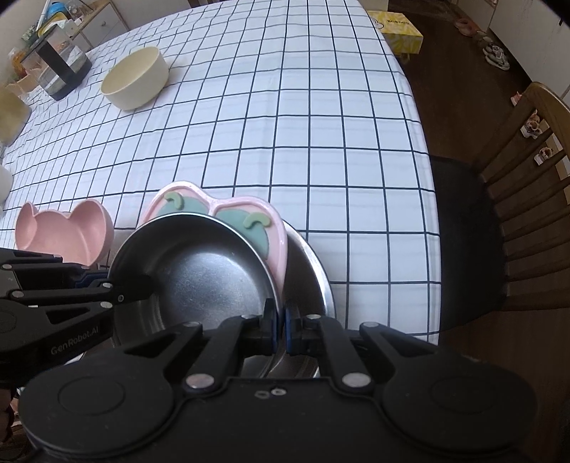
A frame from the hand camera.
Say how far the surface at (413, 435) is from the surface at (273, 446).
26 mm
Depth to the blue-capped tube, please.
I can't see the blue-capped tube here.
What's the front-to-back distance from the surface at (357, 179) to the yellow box at (398, 30), relative to the camera?
506 mm
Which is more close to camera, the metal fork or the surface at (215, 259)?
I can't find the metal fork in this picture.
How far away does the surface at (480, 125) sit from the point where this was shot?
1033 mm
